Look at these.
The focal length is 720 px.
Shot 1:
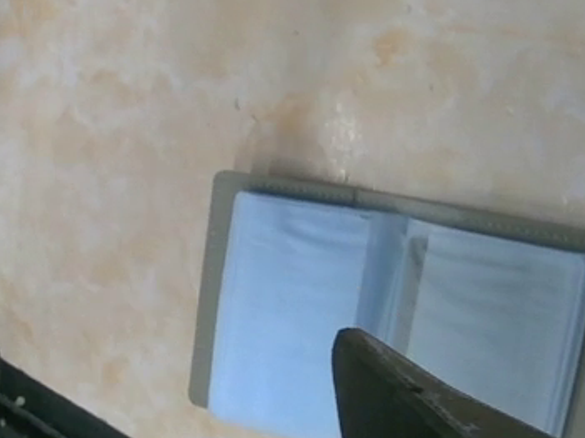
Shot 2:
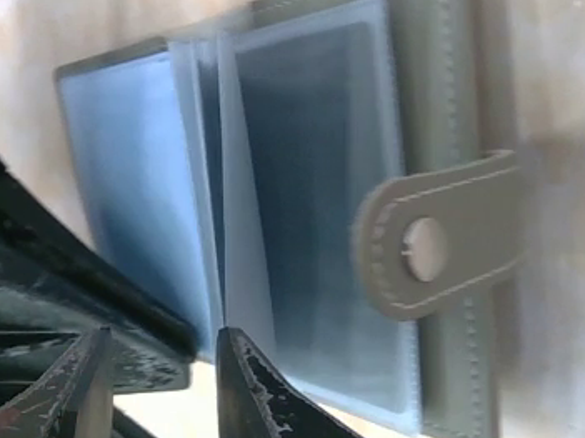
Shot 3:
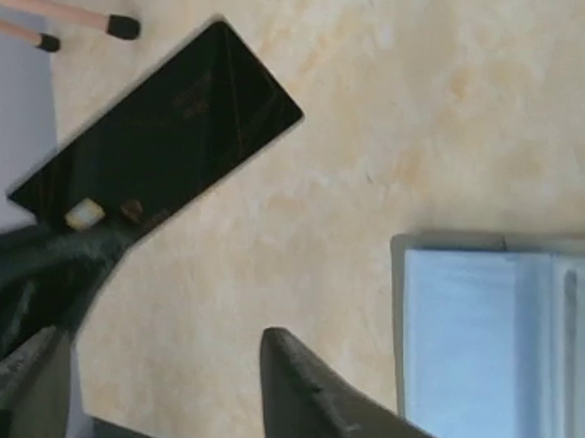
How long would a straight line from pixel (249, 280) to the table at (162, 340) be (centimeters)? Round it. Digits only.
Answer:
16
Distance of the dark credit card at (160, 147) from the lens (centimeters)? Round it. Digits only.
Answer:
22
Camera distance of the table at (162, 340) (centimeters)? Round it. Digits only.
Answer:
60
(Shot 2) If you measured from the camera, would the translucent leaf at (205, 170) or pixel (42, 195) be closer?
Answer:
translucent leaf at (205, 170)
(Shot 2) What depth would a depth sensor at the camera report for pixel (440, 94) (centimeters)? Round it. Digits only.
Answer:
16
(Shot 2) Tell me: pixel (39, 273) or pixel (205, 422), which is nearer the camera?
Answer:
pixel (39, 273)
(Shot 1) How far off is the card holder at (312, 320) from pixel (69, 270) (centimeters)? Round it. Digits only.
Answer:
17
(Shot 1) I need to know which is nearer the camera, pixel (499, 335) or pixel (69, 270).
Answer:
pixel (499, 335)
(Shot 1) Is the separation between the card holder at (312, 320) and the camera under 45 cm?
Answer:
yes
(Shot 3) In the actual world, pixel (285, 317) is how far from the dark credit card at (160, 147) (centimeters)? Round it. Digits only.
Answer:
25
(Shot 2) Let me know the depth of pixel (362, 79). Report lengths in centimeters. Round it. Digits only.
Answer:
17
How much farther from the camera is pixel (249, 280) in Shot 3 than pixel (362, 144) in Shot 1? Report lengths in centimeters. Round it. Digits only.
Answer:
19
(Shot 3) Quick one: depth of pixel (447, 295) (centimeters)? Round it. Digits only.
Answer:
32
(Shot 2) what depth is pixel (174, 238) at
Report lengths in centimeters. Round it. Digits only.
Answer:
21
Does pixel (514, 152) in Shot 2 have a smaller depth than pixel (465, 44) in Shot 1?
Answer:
yes
